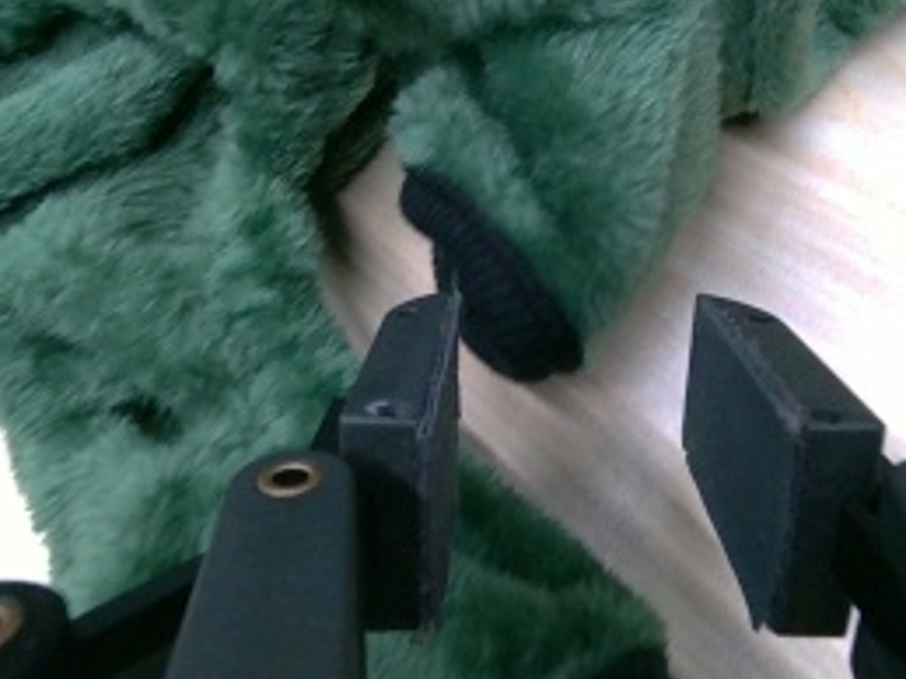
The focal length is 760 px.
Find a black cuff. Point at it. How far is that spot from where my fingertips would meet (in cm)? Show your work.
Where the fingertips would meet: pixel (559, 341), depth ≈ 11.2 cm
Black cuff: pixel (519, 330), depth ≈ 10.9 cm
Forward = object depth − fingertip depth = 10.9 − 11.2 = -0.3 cm
Right of the fingertips ≈ -0.6 cm
Down from the fingertips ≈ -0.2 cm
Straight-line distance = √(forward² + right² + down²) = √((-0.3)² + (-0.6)² + (-0.2)²) = 0.7 cm
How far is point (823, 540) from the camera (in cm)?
6.9
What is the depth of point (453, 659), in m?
0.088
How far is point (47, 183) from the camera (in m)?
0.145
